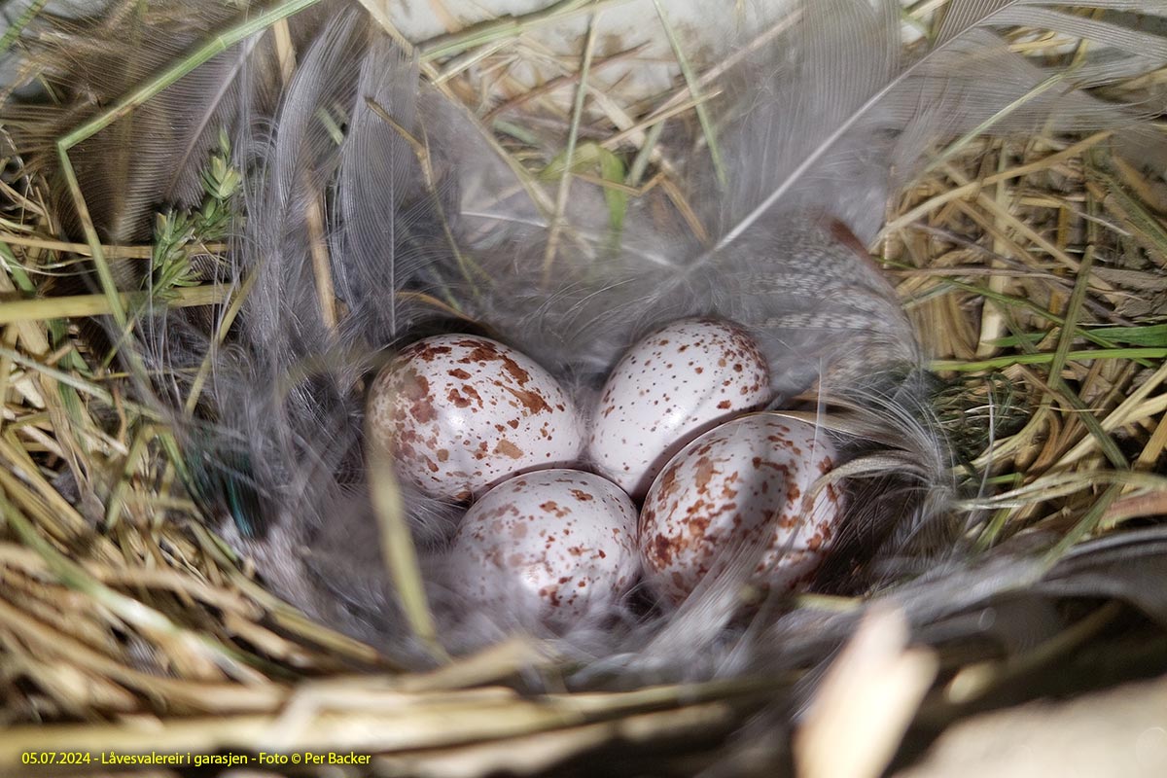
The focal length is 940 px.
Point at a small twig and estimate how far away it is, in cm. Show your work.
Pixel: (568, 153)
Edge pixels: (545, 284), (596, 11)
Span in the image = √((596 − 545)² + (284 − 11)²) = 278 px
True span ≈ 2.6 cm
Depth = focal length × true span / span in the image = 940 × 2.6 / 278 = 8.8 cm
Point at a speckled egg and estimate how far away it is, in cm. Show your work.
Pixel: (472, 414)
Edge pixels: (369, 403), (582, 428)
Span in the image = √((582 − 369)² + (428 − 403)²) = 214 px
True span ≈ 1.8 cm
Depth = focal length × true span / span in the image = 940 × 1.8 / 214 = 7.9 cm
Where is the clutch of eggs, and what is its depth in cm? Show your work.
Pixel: (635, 451)
Edge pixels: (375, 441), (838, 497)
Span in the image = √((838 − 375)² + (497 − 441)²) = 466 px
True span ≈ 3.9 cm
Depth = focal length × true span / span in the image = 940 × 3.9 / 466 = 7.9 cm
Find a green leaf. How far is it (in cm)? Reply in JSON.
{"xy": [613, 193], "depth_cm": 9.0}
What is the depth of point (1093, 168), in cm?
8.5
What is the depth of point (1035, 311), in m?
0.082
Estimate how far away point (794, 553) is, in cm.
7.3
